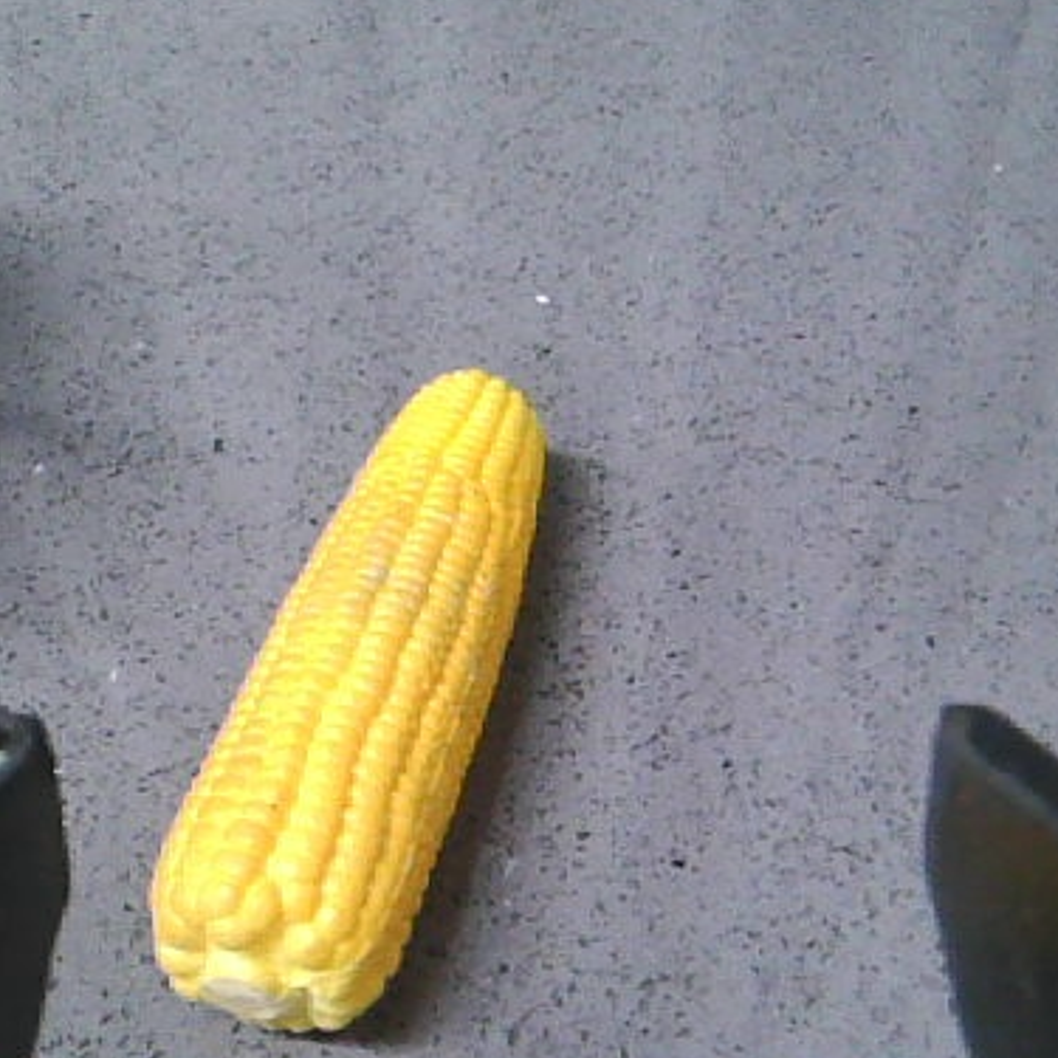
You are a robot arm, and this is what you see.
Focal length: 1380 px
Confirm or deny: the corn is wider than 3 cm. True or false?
True.
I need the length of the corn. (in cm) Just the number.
15.3
